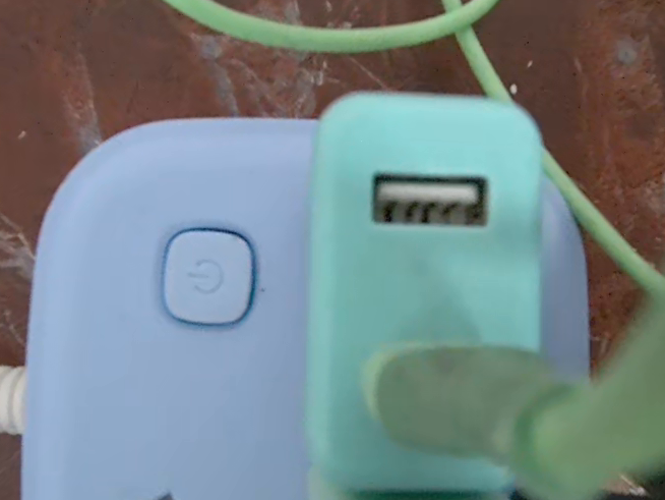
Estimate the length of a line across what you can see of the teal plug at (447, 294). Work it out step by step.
Actual size: about 2.5 cm
Opposite edges: (310, 291), (540, 297)
Apparent size = sqrt((540 - 310)^2 + (297 - 291)^2) = 230 px
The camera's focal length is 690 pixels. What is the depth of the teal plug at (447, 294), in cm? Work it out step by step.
Depth = focal length * actual size / apparent size = 690 * 2.5 / 230 = 7.5 cm
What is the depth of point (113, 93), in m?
0.15
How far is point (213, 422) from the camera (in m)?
0.12
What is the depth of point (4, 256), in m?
0.14
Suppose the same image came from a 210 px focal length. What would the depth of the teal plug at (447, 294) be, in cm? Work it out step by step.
Depth = focal length * actual size / apparent size = 210 * 2.5 / 230 = 2.3 cm
